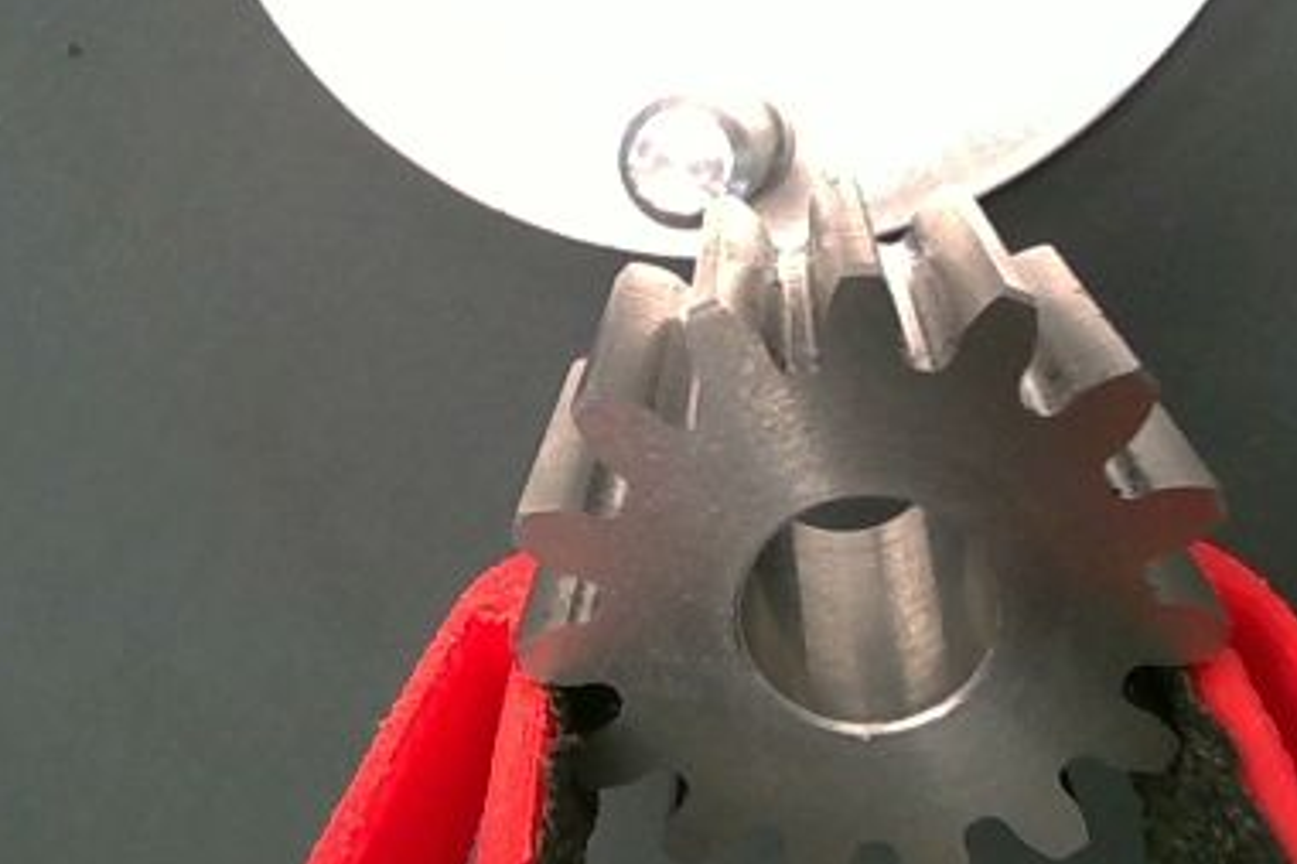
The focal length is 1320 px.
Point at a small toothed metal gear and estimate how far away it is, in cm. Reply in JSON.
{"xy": [742, 513], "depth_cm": 7.4}
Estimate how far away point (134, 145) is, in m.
0.19
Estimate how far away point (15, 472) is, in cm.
19.8
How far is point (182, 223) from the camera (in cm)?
18.7
